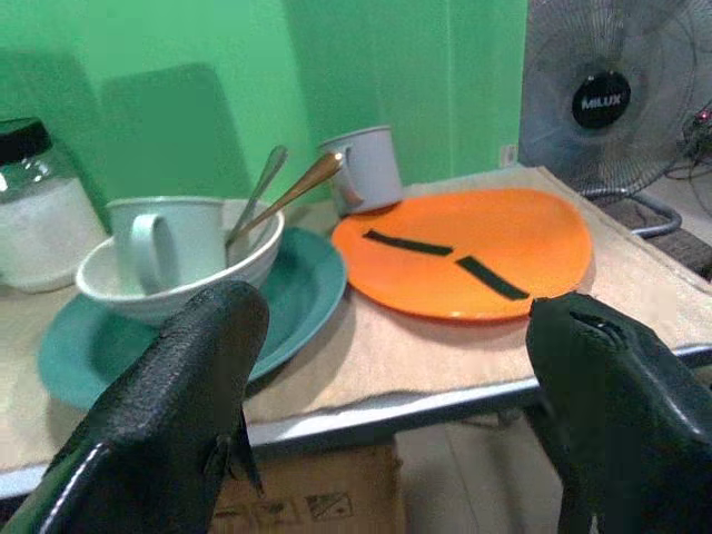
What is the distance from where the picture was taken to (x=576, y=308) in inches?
3.33

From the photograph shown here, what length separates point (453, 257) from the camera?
1.313 ft

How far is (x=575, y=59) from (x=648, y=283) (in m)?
0.591

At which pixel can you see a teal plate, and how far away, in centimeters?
(299,290), 37.4 centimeters

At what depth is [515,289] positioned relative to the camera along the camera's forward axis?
0.342 metres

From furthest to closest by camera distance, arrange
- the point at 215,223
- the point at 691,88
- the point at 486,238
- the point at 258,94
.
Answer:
the point at 691,88 → the point at 258,94 → the point at 486,238 → the point at 215,223

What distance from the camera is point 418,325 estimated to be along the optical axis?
33.4 centimetres

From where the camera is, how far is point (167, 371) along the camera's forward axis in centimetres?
6.5

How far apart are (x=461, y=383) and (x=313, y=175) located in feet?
0.649

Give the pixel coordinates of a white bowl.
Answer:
(249, 254)

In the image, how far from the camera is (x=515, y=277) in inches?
14.15

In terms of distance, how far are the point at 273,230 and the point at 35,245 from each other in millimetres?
265

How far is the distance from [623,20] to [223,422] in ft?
3.060

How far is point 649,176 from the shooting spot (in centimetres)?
88.1

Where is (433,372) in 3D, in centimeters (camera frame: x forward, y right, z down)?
(29.4, 4.9, 6.7)

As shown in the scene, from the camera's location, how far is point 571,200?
473mm

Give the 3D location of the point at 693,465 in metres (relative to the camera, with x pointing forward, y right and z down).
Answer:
(0.056, 0.042, 0.025)

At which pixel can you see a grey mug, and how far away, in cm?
[366,169], 45.5 cm

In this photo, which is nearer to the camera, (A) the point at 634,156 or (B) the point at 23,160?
(B) the point at 23,160

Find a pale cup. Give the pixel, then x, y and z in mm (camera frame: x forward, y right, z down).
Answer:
[167, 240], at (299, -127, -19)

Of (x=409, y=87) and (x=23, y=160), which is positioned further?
(x=409, y=87)
